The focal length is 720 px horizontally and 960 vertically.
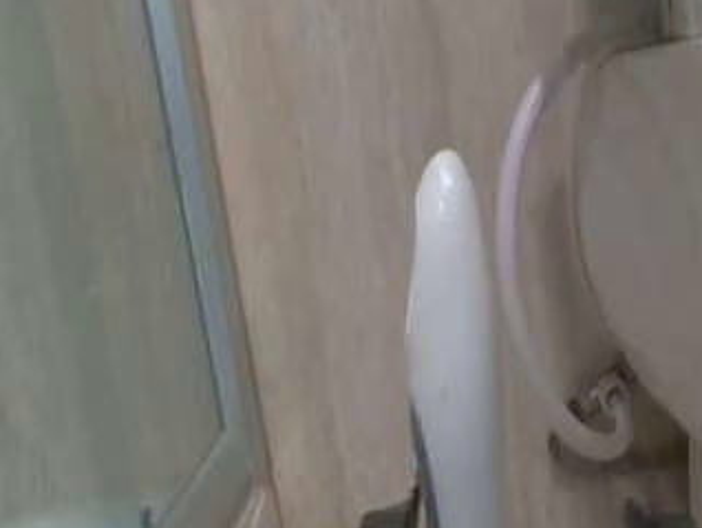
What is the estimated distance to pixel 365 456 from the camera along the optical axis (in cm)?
71.4

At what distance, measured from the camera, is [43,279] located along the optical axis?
1.730 ft

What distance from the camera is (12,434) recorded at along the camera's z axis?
464 millimetres

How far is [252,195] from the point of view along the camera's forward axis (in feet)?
2.35

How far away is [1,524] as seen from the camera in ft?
1.44

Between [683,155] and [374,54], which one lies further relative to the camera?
[374,54]

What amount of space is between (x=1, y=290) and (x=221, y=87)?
0.942 ft

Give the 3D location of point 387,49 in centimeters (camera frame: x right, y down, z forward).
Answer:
(3.6, -15.2, 69.9)

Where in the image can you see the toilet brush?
(453,376)

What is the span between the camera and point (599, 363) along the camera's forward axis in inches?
27.67

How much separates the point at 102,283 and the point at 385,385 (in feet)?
0.84

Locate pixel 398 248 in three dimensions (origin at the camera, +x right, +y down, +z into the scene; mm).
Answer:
(46, -10, 703)

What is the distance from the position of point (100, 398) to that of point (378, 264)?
0.26 meters

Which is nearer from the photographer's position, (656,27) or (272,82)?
(656,27)

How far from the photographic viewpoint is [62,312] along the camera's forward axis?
0.55 meters

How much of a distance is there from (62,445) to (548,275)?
42.9 cm

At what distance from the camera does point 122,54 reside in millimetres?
661

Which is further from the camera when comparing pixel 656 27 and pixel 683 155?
pixel 656 27
